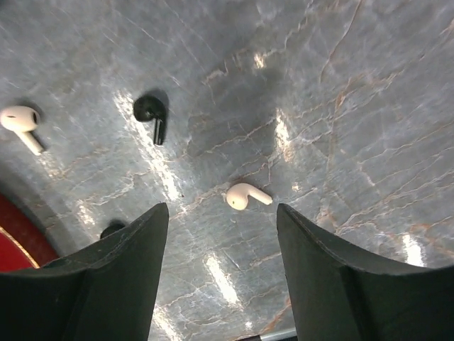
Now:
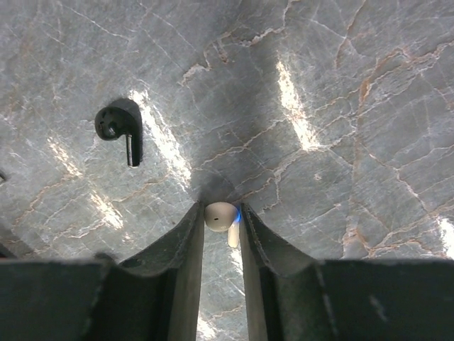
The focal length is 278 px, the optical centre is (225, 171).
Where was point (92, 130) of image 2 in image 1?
[128, 113]
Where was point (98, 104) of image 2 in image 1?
[136, 93]
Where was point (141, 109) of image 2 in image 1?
[170, 99]
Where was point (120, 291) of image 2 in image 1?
on the gripper
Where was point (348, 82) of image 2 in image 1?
[328, 94]
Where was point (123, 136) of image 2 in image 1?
[153, 120]
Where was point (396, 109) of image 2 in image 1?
[361, 116]
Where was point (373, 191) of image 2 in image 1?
[342, 179]
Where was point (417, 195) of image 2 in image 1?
[374, 185]
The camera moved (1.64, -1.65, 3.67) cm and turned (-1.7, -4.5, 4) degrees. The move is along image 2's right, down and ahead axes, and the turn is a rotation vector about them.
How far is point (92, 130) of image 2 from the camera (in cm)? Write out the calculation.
Match in image 1: (128, 113)
Lens distortion: small
Without the rotation = (128, 113) rotated by (1.7, 4.5, -4) degrees = (147, 112)
Disparity in x = 147 - 92 = 55 px
Pixels from centre = 147 - 225 = -78 px
Depth = (focal length · move right - pixels from centre · move ahead) / disparity = (278 · 1.64 - (-78) · 3.67) / 55 = (455.92 - (-286.26)) / 55 = 742.18 / 55 = 13.5 cm
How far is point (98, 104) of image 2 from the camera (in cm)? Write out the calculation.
Match in image 1: (136, 93)
Lens distortion: small
Without the rotation = (136, 93) rotated by (1.7, 4.5, -4) degrees = (153, 91)
Disparity in x = 153 - 98 = 55 px
Pixels from centre = 153 - 225 = -72 px
Depth = (focal length · move right - pixels from centre · move ahead) / disparity = (278 · 1.64 - (-72) · 3.67) / 55 = (455.92 - (-264.24)) / 55 = 720.16 / 55 = 13.1 cm
